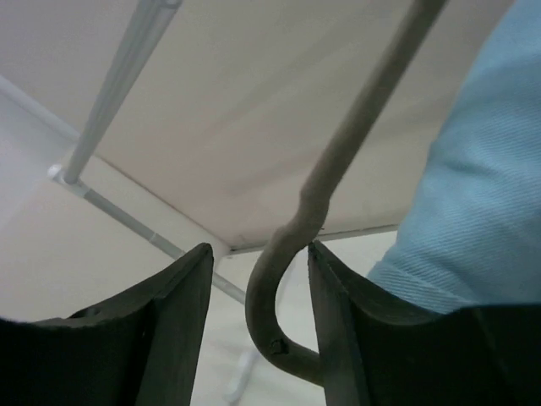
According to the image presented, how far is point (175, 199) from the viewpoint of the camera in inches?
39.59

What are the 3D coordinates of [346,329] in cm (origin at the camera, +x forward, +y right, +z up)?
(7.2, 1.6, -2.7)

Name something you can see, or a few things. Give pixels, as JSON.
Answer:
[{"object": "hanger", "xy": [359, 127]}]

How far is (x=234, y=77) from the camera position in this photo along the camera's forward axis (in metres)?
0.527

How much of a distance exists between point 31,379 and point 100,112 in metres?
0.321

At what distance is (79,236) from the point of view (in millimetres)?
890

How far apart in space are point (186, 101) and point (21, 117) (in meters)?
0.564

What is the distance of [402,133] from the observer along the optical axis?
48.4 cm

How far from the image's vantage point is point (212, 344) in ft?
2.748

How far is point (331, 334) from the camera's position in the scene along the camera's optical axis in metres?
0.090

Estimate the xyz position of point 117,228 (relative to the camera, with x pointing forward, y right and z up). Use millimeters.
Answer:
(951, -443, -67)

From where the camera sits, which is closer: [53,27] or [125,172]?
[53,27]

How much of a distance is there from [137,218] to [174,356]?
38.55 inches

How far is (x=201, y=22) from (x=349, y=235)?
1.591 feet

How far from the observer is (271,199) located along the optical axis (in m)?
0.775

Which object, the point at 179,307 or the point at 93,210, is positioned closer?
the point at 179,307

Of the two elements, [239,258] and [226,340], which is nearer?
[226,340]

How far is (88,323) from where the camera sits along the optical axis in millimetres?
61
